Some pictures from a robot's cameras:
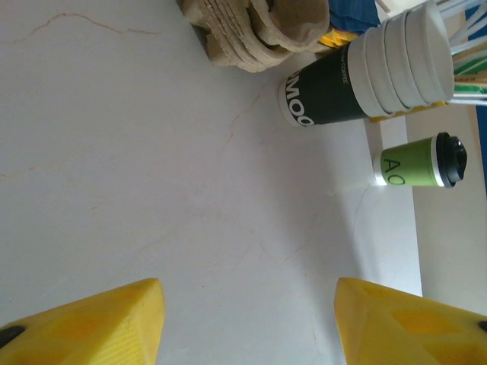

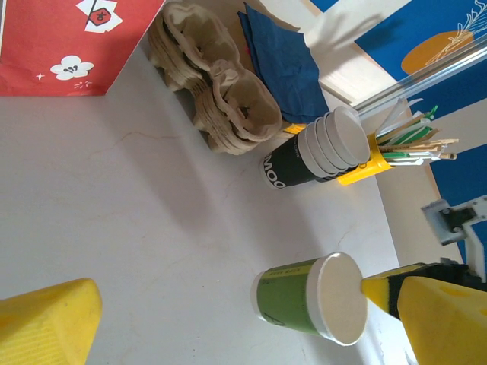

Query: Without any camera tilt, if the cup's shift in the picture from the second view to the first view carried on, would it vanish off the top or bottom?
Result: top
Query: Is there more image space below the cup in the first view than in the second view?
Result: yes
